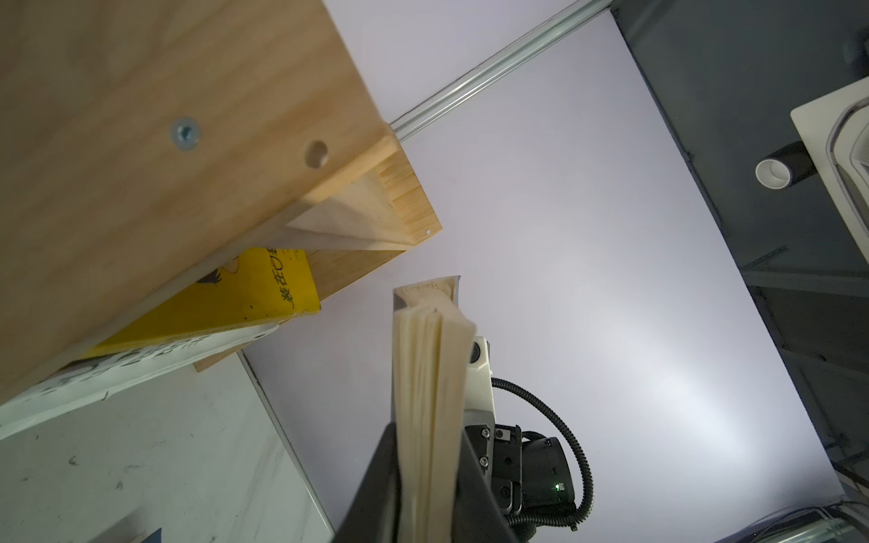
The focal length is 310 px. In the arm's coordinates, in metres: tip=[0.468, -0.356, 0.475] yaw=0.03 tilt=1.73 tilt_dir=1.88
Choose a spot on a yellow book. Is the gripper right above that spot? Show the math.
Yellow book: at (260, 289)
Going straight down, the gripper lands: below the image
Offset right in the image ≈ -0.075 m
Offset up in the image ≈ 0.156 m
Image right, in the arm's axes = (cos(yaw), sin(yaw)) = (cos(0.03), sin(0.03)) = (1.000, 0.030)
Image up, in the arm's axes = (-sin(yaw), cos(yaw)) = (-0.030, 1.000)
Move = offset right × image right + offset up × image up = -0.075 × (1.000, 0.030) + 0.156 × (-0.030, 1.000) = (-0.080, 0.154) m
Target = tip + move = (0.468, -0.356) + (-0.080, 0.154) = (0.388, -0.202) m
Length of the move = √((-0.080)² + 0.154²) = 0.174 m
Lined up (within 0.02 m)? 0.174 ≥ 0.02, so no
